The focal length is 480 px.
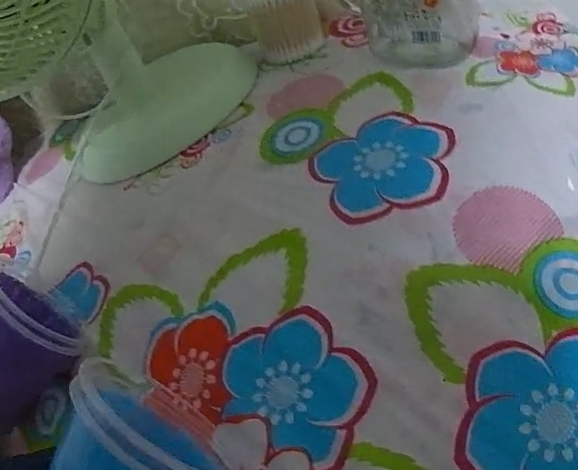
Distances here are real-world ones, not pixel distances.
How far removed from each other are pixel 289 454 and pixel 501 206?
157mm

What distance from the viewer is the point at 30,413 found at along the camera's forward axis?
0.817 ft

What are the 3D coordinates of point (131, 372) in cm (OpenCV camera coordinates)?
(-8.6, 6.7, 23.8)

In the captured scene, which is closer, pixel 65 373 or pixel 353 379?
pixel 353 379

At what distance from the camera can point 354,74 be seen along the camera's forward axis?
0.350 metres

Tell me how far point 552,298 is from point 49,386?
276 millimetres

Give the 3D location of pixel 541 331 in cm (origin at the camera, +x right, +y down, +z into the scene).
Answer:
(10.4, 3.7, 17.5)

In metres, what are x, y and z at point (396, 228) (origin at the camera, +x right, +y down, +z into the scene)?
(0.053, -0.004, 0.236)

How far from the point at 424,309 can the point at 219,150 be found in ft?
0.650

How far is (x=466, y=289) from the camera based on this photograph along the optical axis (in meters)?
0.200

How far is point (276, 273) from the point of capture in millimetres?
244

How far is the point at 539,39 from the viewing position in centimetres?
32.5

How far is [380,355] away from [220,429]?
7.9cm

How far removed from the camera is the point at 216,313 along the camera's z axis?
9.51 inches

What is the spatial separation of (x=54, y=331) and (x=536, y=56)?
0.366 metres

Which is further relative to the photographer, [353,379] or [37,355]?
[37,355]

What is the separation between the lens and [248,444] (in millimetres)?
188

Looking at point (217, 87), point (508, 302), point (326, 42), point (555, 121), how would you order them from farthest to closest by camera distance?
1. point (326, 42)
2. point (217, 87)
3. point (555, 121)
4. point (508, 302)

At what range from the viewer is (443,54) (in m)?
0.315

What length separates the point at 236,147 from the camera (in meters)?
0.332

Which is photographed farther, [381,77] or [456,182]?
[381,77]

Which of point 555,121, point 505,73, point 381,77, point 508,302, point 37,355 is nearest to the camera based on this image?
point 508,302

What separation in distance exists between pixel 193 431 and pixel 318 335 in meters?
0.073
